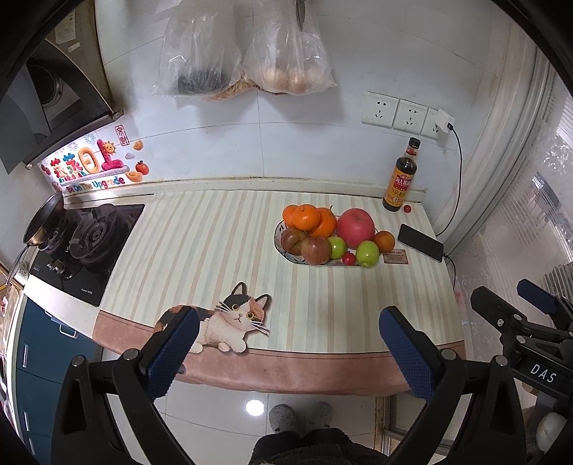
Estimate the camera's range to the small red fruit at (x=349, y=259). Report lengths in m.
It's about 0.484 metres away.
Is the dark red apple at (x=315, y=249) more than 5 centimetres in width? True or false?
True.
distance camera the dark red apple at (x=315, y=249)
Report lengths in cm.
About 45.8 centimetres from the camera.
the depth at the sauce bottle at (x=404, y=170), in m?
Maybe 0.521 metres.
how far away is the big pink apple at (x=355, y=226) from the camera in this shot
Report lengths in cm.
Close to 49.6 centimetres.
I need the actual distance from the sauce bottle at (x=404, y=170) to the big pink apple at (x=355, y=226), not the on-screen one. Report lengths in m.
roughly 0.232 metres
